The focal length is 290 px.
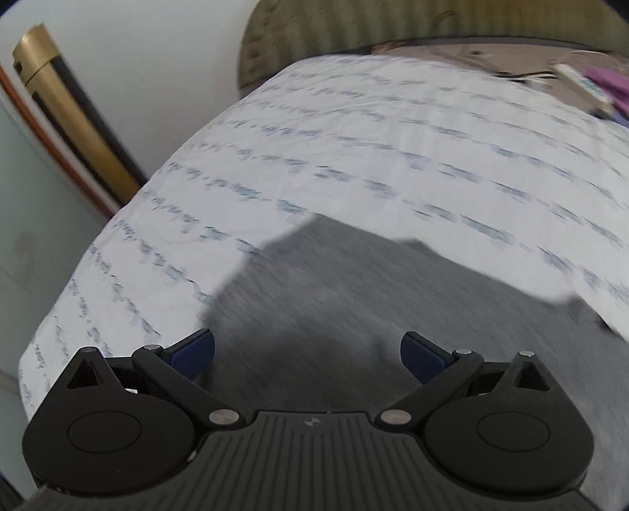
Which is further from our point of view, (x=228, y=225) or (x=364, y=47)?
(x=364, y=47)

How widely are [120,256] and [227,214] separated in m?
0.177

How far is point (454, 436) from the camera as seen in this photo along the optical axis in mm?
47

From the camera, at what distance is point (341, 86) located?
45.6 centimetres

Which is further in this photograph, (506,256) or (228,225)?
(228,225)

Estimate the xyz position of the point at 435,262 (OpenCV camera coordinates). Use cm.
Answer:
(11.0, -0.3, 25.0)

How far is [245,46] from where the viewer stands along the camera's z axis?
61.4 cm

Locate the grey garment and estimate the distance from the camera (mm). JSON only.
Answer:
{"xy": [354, 295], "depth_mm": 257}

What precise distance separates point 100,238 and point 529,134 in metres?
0.683

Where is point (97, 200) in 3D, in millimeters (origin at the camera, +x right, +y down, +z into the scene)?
(-839, -253, 886)

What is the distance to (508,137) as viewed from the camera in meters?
0.296

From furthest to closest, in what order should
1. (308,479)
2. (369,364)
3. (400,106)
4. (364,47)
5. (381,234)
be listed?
(364,47) → (400,106) → (381,234) → (369,364) → (308,479)

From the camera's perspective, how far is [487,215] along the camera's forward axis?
0.825 feet

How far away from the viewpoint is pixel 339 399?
203 mm

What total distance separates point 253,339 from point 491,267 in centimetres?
22.1

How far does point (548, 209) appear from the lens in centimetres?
23.1

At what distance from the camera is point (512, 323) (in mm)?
195

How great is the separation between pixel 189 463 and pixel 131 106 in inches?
37.47
